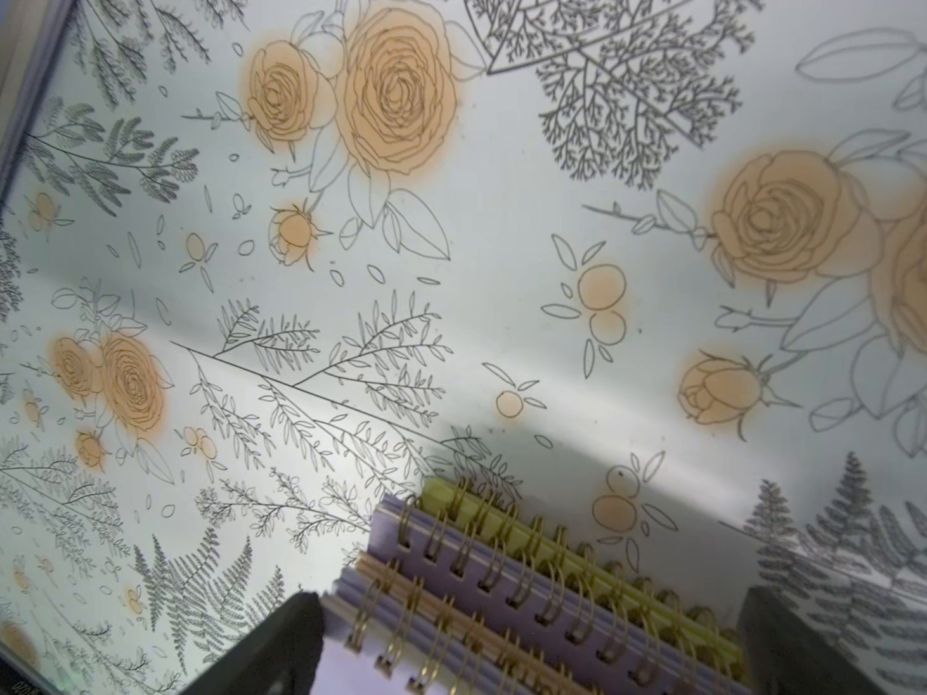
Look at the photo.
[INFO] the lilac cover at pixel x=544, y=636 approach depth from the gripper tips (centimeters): 0.6
